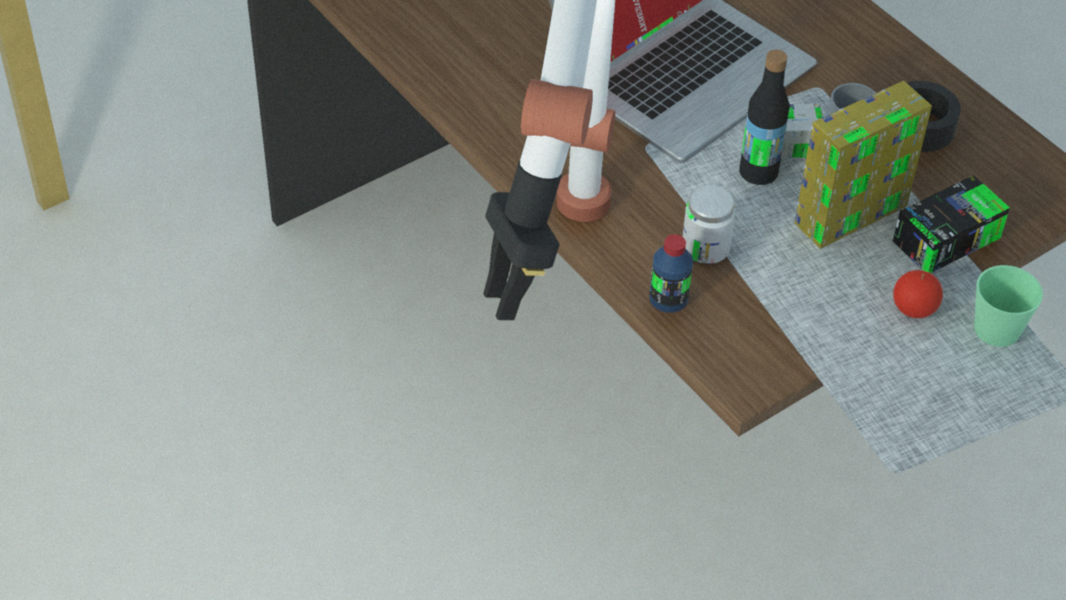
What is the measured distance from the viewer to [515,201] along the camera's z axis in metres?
2.12

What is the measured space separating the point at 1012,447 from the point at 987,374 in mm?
890

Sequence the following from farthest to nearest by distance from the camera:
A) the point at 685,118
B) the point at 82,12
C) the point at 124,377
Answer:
the point at 82,12 → the point at 124,377 → the point at 685,118

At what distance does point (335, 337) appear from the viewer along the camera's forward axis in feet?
11.91

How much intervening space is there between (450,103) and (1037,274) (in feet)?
4.59

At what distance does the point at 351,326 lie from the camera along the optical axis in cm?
364.8

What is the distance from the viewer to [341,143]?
3773 millimetres

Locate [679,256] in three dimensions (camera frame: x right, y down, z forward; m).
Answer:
(0.204, -0.061, 2.651)

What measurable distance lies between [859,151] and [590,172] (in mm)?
386

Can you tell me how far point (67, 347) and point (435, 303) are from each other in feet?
2.29

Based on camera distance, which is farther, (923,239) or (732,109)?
(732,109)

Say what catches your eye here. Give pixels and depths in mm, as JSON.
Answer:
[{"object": "bottle", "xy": [671, 275], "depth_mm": 2658}]

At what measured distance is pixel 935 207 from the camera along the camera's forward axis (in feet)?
9.10

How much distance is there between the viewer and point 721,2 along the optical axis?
3.15m

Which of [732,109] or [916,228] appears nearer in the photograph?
[916,228]

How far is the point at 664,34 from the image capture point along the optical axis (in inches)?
121.86

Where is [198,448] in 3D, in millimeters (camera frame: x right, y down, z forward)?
(-604, 268, 3448)

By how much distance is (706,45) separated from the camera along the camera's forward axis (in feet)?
10.10
